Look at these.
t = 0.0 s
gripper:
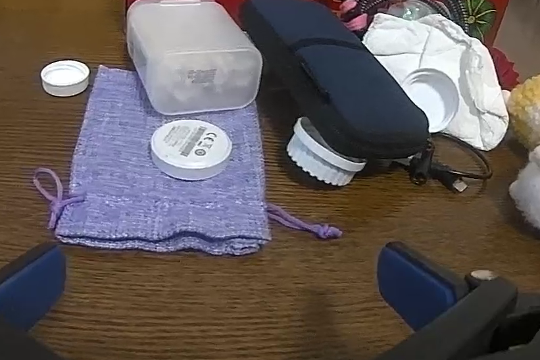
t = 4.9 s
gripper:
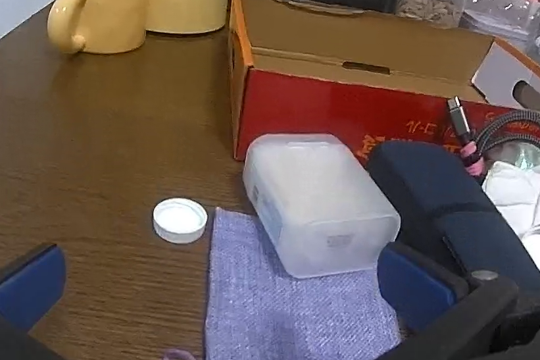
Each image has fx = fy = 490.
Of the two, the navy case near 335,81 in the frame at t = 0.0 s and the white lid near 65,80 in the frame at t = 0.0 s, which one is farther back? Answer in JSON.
{"value": "white lid"}

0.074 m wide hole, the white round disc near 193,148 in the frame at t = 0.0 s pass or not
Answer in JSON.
{"value": true}

